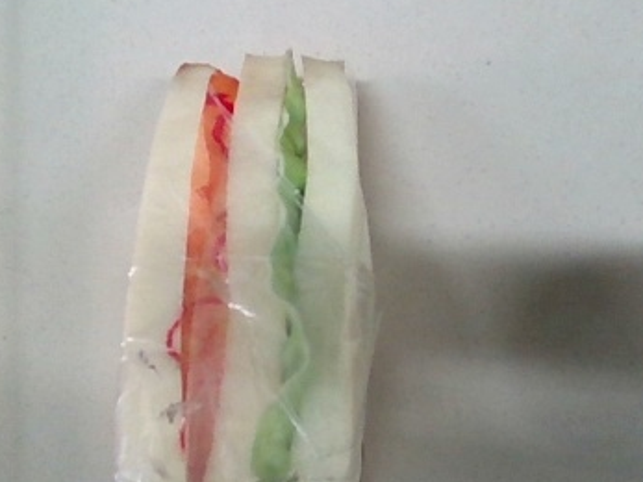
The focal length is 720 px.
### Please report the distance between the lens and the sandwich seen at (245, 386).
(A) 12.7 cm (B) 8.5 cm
A

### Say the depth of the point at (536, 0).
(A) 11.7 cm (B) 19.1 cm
B

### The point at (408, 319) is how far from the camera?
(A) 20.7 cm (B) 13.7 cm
A

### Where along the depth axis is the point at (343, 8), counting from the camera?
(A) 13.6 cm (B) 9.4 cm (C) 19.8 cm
C

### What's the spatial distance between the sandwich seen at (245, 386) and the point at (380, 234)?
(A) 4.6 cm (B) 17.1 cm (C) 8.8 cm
C

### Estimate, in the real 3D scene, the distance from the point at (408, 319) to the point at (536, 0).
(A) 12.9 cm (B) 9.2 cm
B

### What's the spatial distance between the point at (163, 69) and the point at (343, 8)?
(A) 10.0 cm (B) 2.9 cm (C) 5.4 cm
C

